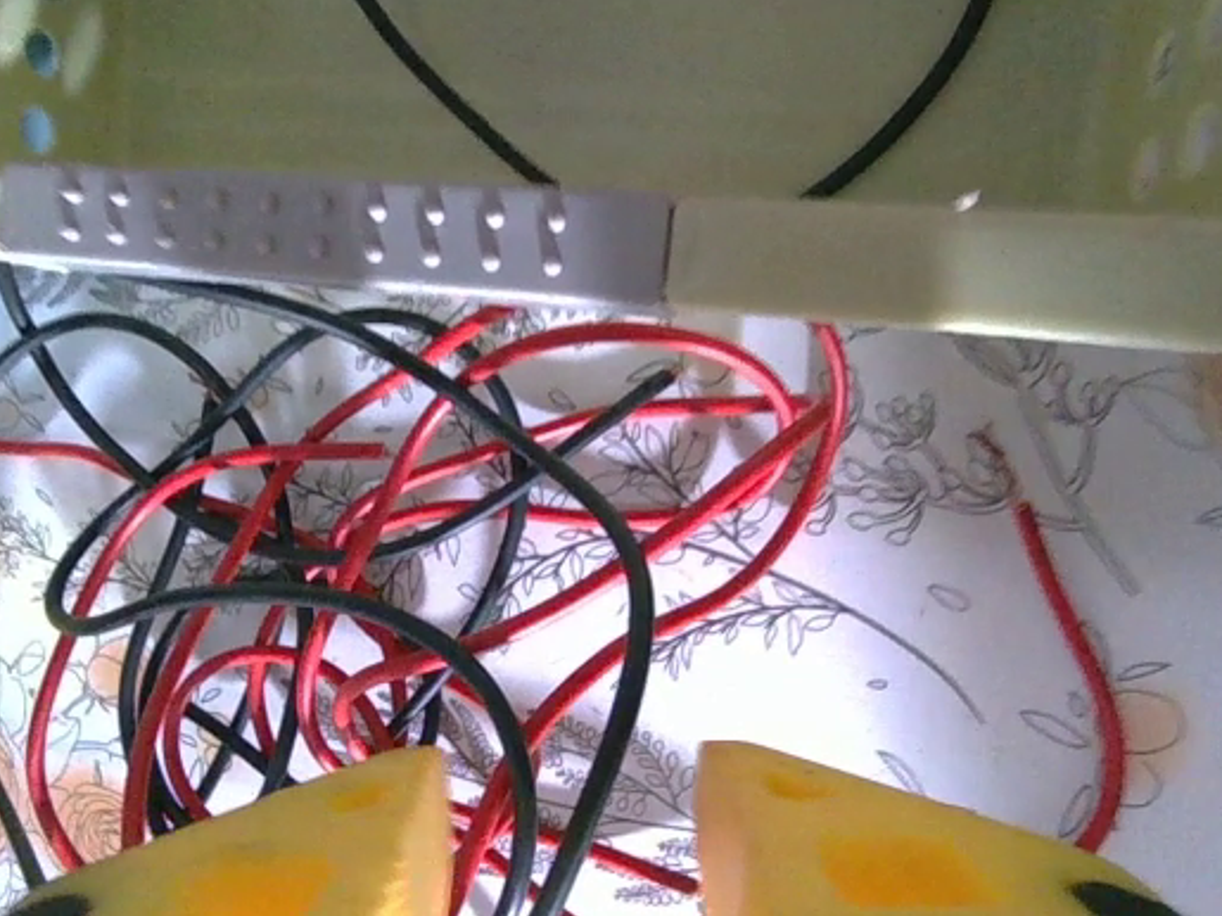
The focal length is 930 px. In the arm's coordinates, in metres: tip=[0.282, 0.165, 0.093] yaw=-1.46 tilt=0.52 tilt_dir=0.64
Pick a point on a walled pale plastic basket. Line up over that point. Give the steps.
Walled pale plastic basket: at (153, 27)
Spot straight below the gripper: (686, 633)
Error right in the image: about -0.109 m
Error up in the image: about 0.124 m
Image right, in the arm's axes = (cos(yaw), sin(yaw)) = (cos(-1.46), sin(-1.46)) = (0.111, -0.994)
Image up, in the arm's axes = (-sin(yaw), cos(yaw)) = (0.994, 0.111)
Move = error right * image right + error up * image up = -0.109 * (0.111, -0.994) + 0.124 * (0.994, 0.111) = (0.111, 0.122) m
Goal = tip + move = (0.282, 0.165) + (0.111, 0.122) = (0.393, 0.287) m
Distance to move = sqrt(0.111^2 + 0.122^2) = 0.165 m
Already lined up (within 0.02 m)? 0.165 >= 0.02, so no
